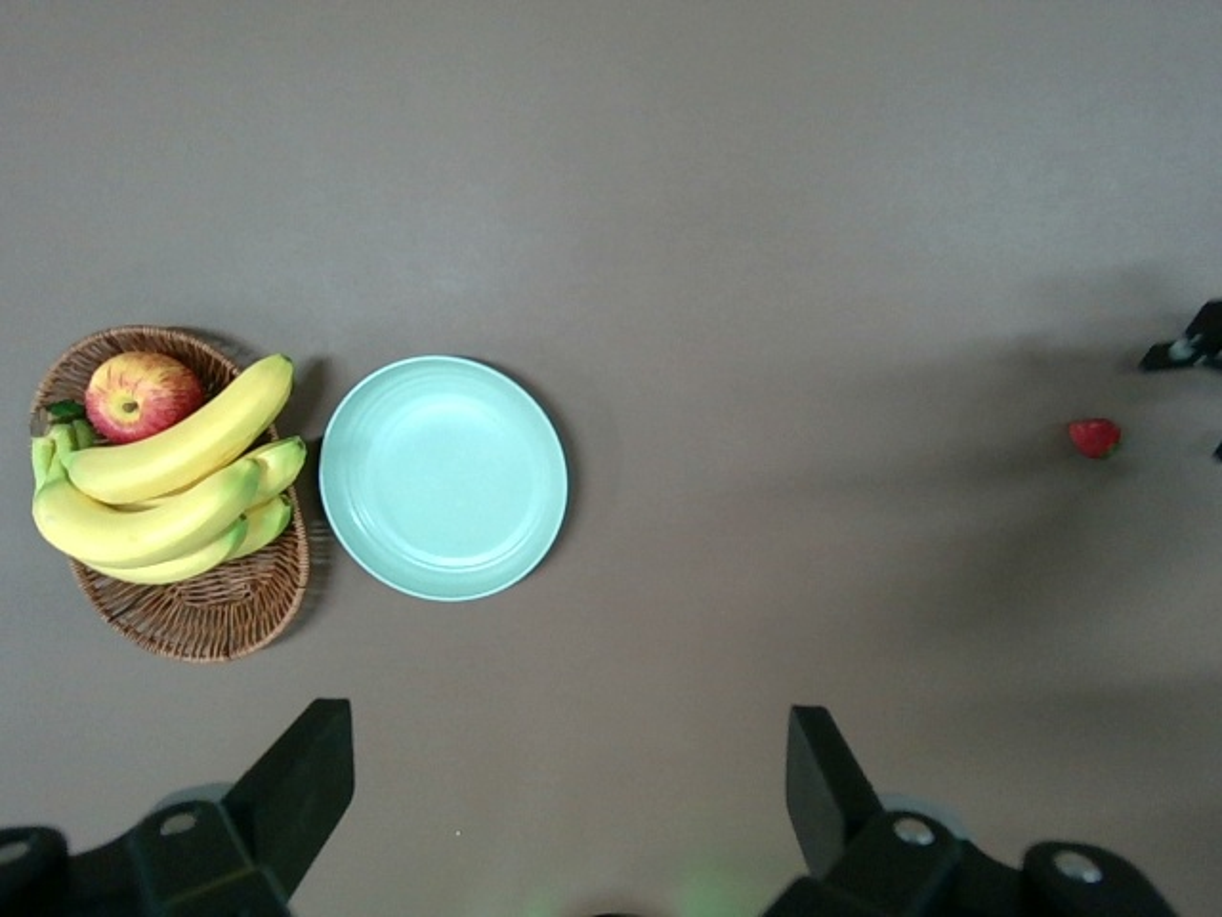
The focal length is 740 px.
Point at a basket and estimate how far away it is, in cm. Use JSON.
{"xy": [201, 612], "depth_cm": 62.8}
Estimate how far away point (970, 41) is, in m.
0.524
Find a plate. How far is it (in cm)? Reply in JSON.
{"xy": [445, 480], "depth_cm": 60.5}
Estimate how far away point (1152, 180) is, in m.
0.538
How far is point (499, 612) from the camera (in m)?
0.632
